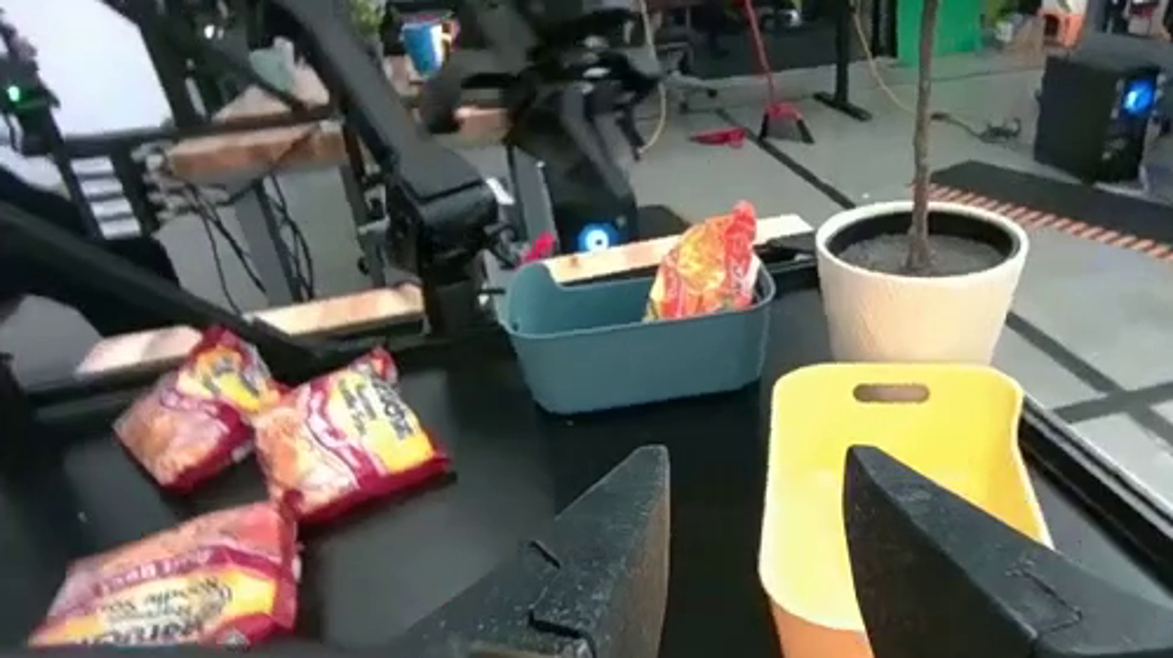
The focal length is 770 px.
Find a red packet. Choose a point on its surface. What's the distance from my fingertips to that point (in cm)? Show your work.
Where the fingertips would meet: at (777, 492), depth ≈ 10.9 cm
Red packet: at (708, 269), depth ≈ 58.7 cm
Ahead = object depth - fingertip depth = 58.7 - 10.9 = 47.8 cm
Right of the fingertips ≈ -0.6 cm
Down from the fingertips ≈ -8.9 cm
Straight-line distance = sqrt(ahead^2 + right^2 + down^2) = sqrt(47.8^2 + (-0.6)^2 + (-8.9)^2) = 48.6 cm
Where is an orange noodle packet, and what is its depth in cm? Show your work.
Position in the image: (196, 586)
Edges: (69, 574), (297, 574)
Apparent size = 297 - 69 = 228 px
Actual size ≈ 13.2 cm
Distance from the camera = focal length * actual size / apparent size = 770 * 13.2 / 228 = 44.6 cm
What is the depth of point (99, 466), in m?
0.58
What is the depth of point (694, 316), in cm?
54.3
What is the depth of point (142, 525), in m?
0.52
